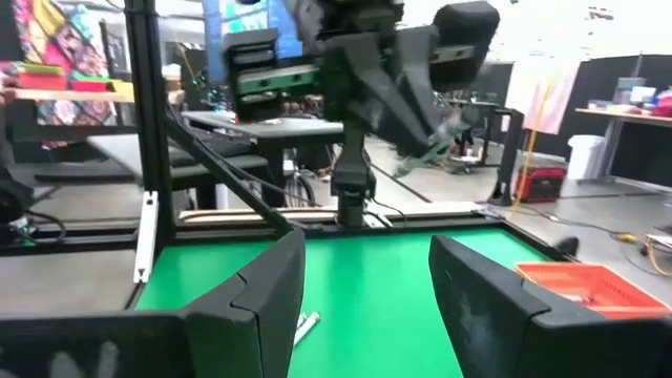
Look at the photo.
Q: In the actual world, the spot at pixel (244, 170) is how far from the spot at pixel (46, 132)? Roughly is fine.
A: 248 centimeters.
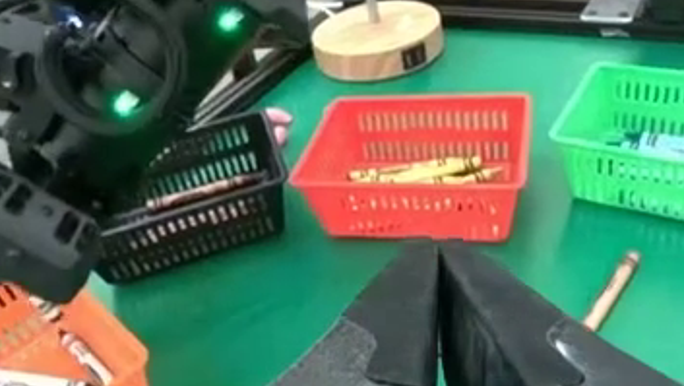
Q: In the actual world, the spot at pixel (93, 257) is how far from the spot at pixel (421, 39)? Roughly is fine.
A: 43 centimeters.
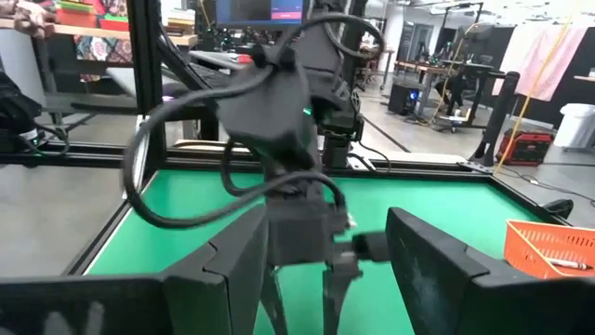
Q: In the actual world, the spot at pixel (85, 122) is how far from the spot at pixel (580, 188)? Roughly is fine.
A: 494 centimeters.
